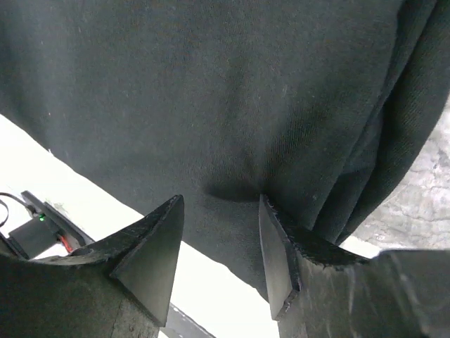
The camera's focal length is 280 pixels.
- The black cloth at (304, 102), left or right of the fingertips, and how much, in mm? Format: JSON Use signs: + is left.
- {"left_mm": -33}
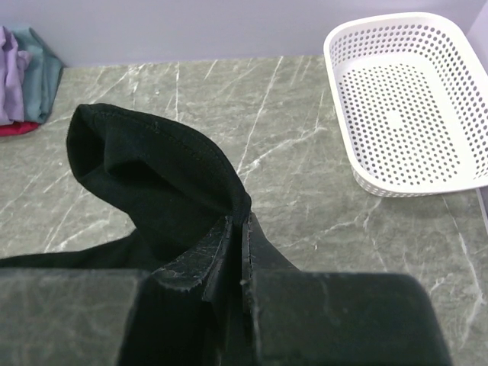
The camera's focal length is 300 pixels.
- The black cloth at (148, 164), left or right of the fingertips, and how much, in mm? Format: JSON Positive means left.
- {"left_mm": 43}
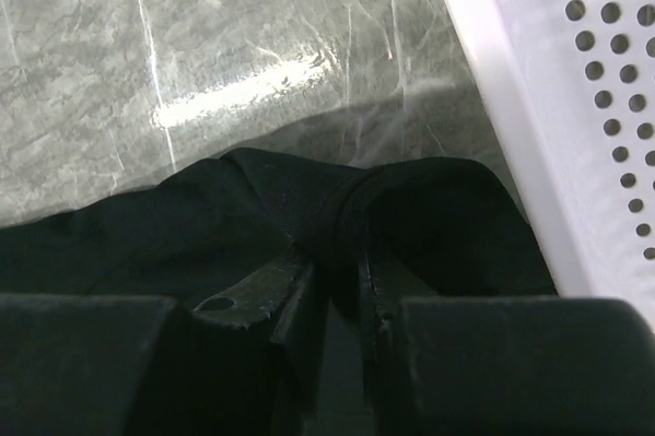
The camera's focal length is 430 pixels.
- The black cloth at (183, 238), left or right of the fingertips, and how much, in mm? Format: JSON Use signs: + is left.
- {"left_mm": 82}
